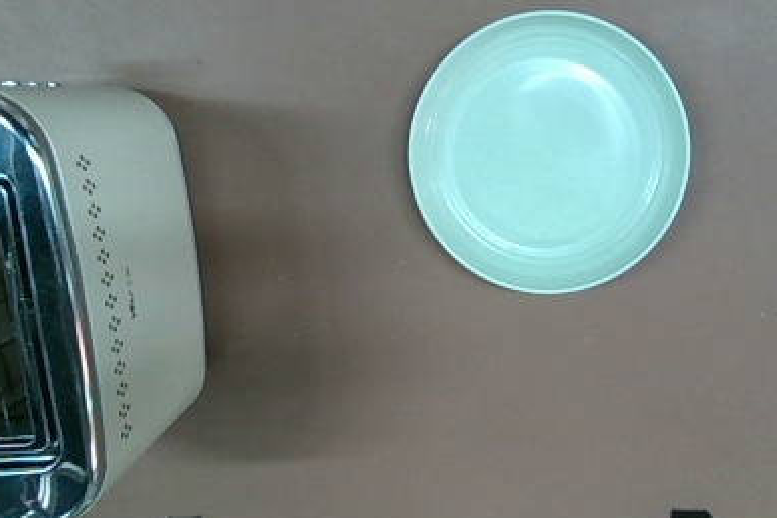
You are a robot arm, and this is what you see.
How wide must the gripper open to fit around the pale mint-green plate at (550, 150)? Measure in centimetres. ~20.2 cm
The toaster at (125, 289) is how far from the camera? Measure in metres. ~0.460 m
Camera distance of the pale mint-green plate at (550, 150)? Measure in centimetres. ~56.7 cm
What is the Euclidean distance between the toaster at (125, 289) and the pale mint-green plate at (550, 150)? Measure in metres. ~0.295 m
